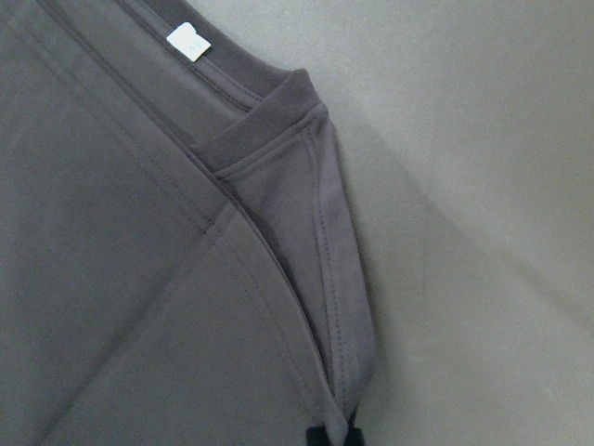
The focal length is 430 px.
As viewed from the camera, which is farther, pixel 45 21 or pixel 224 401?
pixel 45 21

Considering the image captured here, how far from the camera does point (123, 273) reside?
213mm

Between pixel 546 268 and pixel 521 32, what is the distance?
0.103 m

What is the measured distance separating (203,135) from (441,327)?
0.141m

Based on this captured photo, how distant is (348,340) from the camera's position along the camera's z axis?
0.582 feet

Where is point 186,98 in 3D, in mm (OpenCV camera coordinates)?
(-55, -60, 209)

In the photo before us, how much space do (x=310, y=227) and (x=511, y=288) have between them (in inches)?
3.60

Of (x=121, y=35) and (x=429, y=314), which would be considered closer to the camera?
(x=429, y=314)

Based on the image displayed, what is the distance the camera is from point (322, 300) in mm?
189

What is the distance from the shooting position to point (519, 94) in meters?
0.186

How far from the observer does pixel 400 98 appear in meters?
0.195

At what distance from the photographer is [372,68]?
19.7cm

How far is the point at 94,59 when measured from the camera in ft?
0.713

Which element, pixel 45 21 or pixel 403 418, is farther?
pixel 45 21

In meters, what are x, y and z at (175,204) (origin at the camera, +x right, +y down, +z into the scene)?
(-0.059, -0.008, 0.208)

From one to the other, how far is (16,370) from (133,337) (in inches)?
2.69

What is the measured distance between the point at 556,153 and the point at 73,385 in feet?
0.828

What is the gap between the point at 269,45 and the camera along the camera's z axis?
20.5 centimetres

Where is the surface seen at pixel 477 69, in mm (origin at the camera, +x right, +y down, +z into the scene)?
(79, -67, 189)

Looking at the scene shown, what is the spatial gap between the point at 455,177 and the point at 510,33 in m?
0.067

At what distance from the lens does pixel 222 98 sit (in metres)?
0.206
